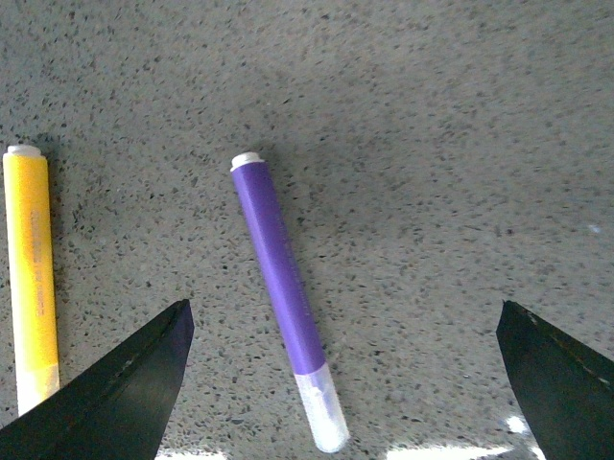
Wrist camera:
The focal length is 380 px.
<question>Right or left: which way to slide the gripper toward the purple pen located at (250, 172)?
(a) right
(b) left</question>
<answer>(b) left</answer>
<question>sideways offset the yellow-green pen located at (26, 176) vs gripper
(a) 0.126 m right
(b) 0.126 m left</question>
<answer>(b) 0.126 m left</answer>
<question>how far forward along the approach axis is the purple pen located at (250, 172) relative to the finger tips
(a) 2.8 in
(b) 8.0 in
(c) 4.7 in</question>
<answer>(a) 2.8 in</answer>
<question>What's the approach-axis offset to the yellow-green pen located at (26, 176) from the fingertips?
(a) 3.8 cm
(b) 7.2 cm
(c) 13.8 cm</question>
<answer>(b) 7.2 cm</answer>
